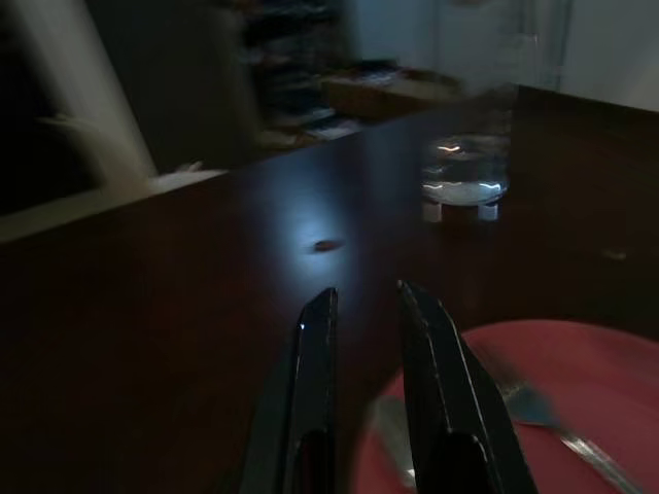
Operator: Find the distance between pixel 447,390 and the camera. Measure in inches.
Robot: 2.8 inches
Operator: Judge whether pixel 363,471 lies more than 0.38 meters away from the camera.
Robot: no
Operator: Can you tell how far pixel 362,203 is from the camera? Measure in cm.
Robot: 45.3 centimeters
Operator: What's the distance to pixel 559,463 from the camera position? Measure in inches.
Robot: 7.7 inches
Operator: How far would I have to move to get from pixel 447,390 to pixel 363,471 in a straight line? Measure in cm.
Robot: 15.3 centimeters
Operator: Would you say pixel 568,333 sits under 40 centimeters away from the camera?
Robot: yes
